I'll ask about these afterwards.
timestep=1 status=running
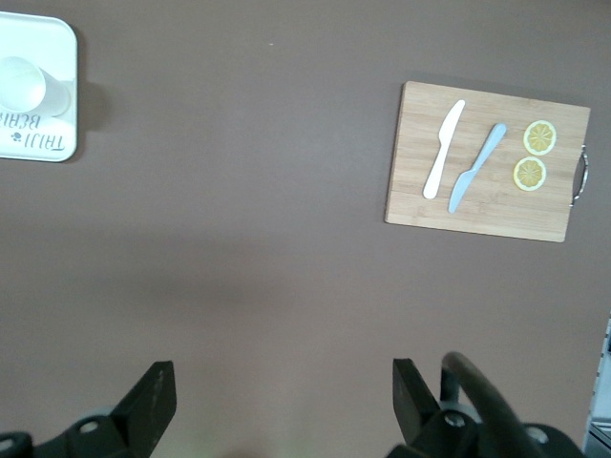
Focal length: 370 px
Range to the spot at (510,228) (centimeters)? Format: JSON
{"estimate_cm": 65.2}
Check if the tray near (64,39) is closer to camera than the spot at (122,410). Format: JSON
{"estimate": false}
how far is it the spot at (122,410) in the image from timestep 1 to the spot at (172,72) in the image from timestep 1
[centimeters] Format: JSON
{"estimate_cm": 59.8}
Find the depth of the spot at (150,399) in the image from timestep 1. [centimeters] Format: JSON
{"estimate_cm": 12.6}
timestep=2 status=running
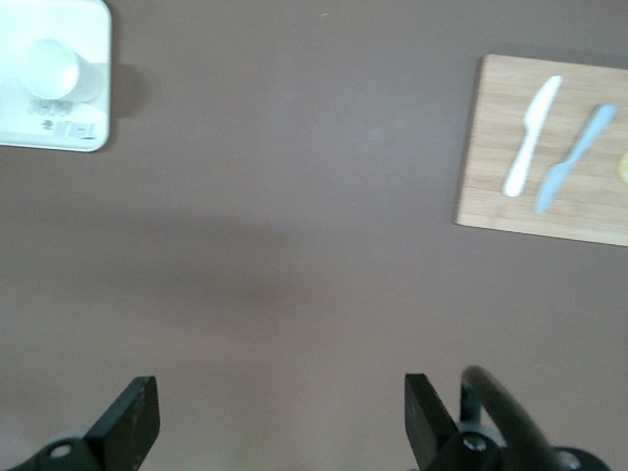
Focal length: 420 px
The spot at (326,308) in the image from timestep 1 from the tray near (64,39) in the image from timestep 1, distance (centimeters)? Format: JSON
{"estimate_cm": 61.2}
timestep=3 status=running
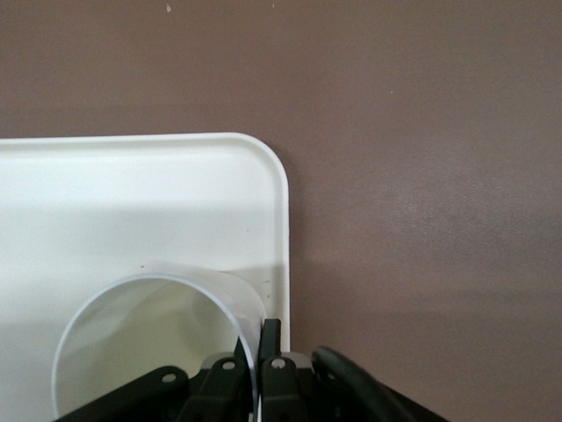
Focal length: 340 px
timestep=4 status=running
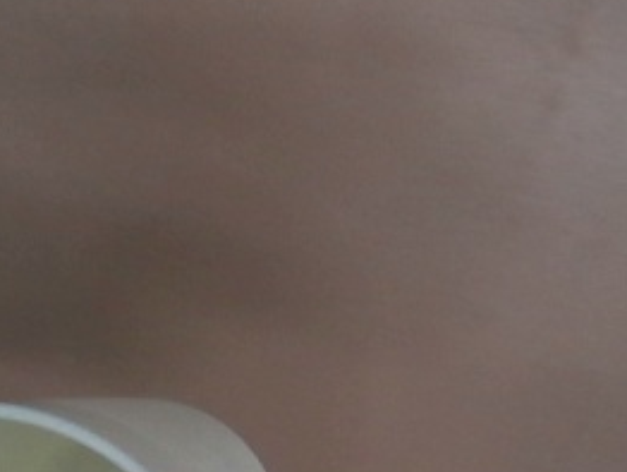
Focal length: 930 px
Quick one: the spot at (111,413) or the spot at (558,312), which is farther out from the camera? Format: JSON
{"estimate": "spot at (558,312)"}
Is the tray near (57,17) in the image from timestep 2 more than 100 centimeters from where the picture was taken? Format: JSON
{"estimate": false}
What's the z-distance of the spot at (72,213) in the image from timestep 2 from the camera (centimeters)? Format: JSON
{"estimate_cm": 63.3}
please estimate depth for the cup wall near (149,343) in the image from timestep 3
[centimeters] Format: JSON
{"estimate_cm": 18.0}
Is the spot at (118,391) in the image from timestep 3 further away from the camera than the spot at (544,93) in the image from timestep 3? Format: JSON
{"estimate": false}
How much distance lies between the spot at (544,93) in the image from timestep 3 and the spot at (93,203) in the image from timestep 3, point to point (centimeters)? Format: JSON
{"estimate_cm": 27.3}
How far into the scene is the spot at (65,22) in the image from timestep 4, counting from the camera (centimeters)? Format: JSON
{"estimate_cm": 33.6}
